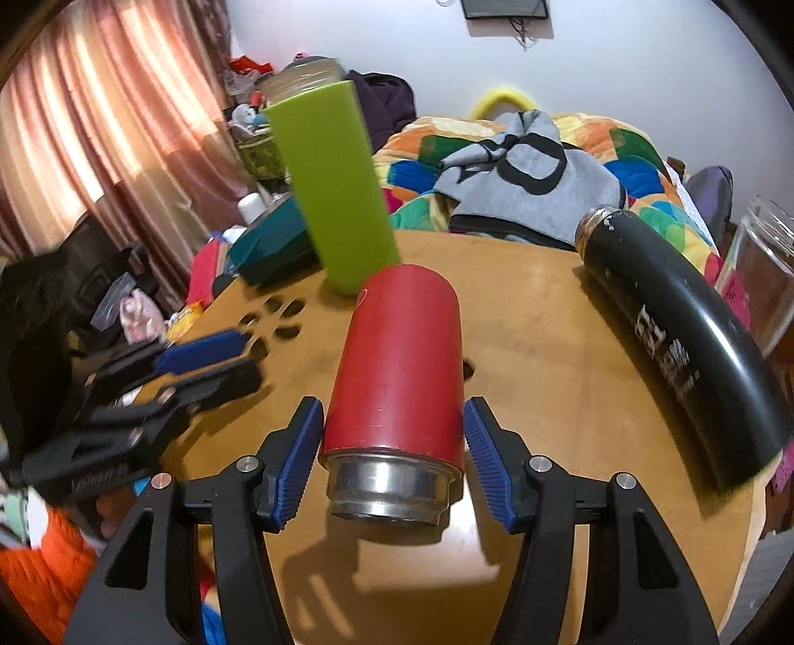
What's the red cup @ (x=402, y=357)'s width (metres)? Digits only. 0.054
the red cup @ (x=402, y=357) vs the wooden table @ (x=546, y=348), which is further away wooden table
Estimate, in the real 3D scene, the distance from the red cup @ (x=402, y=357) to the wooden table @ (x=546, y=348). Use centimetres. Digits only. 10.8
